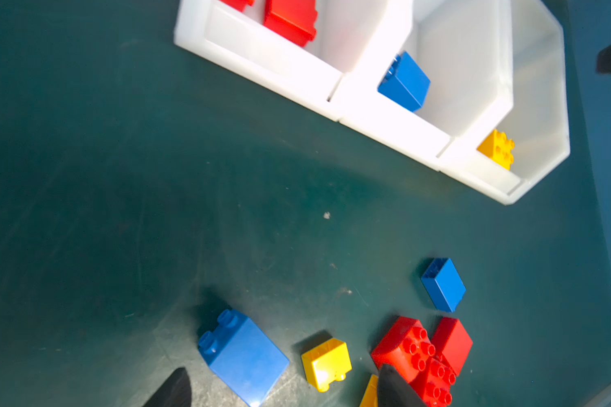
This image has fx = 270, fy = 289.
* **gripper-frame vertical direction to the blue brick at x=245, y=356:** down
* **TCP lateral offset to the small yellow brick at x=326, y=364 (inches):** right by 1.1
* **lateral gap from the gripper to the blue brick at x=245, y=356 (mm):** left by 22
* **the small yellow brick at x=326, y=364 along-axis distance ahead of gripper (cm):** 6.1
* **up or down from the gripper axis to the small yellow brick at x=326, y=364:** down
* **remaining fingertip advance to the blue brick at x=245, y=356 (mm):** 37
